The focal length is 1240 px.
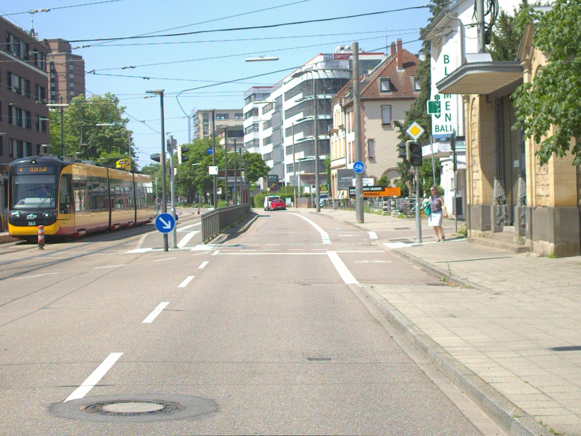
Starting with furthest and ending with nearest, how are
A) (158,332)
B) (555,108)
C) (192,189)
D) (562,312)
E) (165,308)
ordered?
(192,189), (555,108), (165,308), (562,312), (158,332)

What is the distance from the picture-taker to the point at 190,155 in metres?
37.9

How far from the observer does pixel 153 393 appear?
32.6ft

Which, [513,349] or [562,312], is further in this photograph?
[562,312]

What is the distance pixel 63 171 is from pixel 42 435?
41950 mm

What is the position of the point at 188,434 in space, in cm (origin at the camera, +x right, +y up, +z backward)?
(-68, -144, -830)

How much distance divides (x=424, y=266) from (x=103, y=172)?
30.7m

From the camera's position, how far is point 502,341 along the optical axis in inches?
493

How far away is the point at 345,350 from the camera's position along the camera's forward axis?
12629 millimetres

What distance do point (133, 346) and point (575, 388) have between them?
529 cm

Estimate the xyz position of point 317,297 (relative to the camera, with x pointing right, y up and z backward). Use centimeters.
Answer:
(40, -120, -1896)

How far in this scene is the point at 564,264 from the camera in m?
24.4

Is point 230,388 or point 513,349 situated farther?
point 513,349

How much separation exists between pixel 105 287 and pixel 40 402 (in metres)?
12.4

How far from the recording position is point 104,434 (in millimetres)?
8092

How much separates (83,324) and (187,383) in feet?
17.9

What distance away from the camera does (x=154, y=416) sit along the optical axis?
890 centimetres

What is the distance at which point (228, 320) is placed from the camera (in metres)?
15.8

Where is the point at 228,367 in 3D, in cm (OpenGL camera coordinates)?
(-57, -136, -1139)

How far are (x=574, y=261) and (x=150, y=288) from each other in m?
9.12

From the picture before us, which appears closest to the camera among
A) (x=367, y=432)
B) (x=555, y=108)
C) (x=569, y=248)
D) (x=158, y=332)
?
(x=367, y=432)

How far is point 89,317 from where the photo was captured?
54.2 ft

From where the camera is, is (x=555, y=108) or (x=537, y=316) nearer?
(x=537, y=316)
